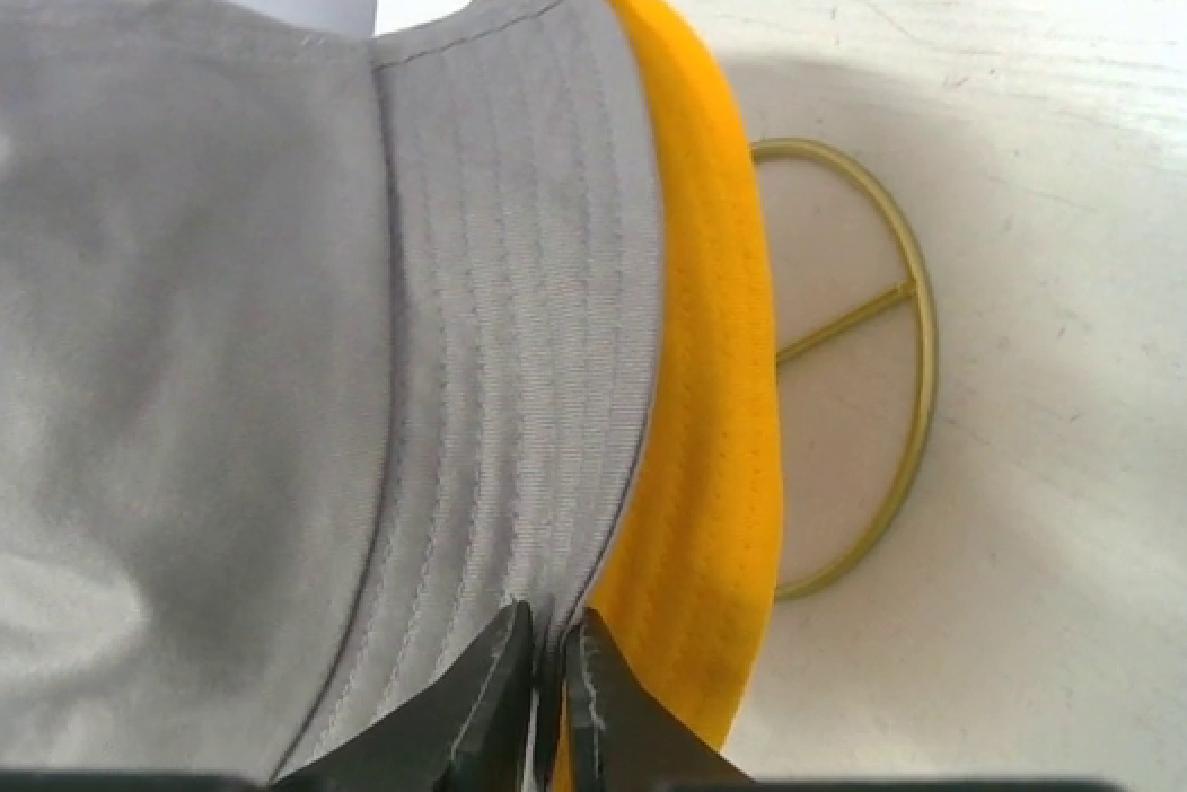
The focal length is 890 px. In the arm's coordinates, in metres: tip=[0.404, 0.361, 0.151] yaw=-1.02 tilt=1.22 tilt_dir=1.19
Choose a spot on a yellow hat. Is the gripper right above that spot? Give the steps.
Yellow hat: at (687, 585)
Spot straight below the gripper: (553, 627)
Offset right in the image ≈ 0.006 m
Offset up in the image ≈ 0.006 m
Image right, in the arm's axes = (cos(yaw), sin(yaw)) = (cos(-1.02), sin(-1.02)) = (0.523, -0.852)
Image up, in the arm's axes = (-sin(yaw), cos(yaw)) = (0.852, 0.523)
Move = offset right × image right + offset up × image up = 0.006 × (0.523, -0.852) + 0.006 × (0.852, 0.523) = (0.008, -0.002) m
Target = tip + move = (0.404, 0.361) + (0.008, -0.002) = (0.412, 0.359) m
Length of the move = √(0.008² + (-0.002)²) = 0.008 m
Lined up (within 0.02 m)? 0.008 < 0.02, so yes
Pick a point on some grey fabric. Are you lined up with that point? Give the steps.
Grey fabric: at (165, 556)
Spot straight below the gripper: (553, 627)
Offset right in the image ≈ -0.072 m
Offset up in the image ≈ 0.009 m
Image right, in the arm's axes = (cos(yaw), sin(yaw)) = (cos(-1.02), sin(-1.02)) = (0.523, -0.852)
Image up, in the arm's axes = (-sin(yaw), cos(yaw)) = (0.852, 0.523)
Move = offset right × image right + offset up × image up = -0.072 × (0.523, -0.852) + 0.009 × (0.852, 0.523) = (-0.030, 0.066) m
Target = tip + move = (0.404, 0.361) + (-0.030, 0.066) = (0.374, 0.427) m
Length of the move = √((-0.030)² + 0.066²) = 0.072 m
Lined up (within 0.02 m)? 0.072 ≥ 0.02, so no
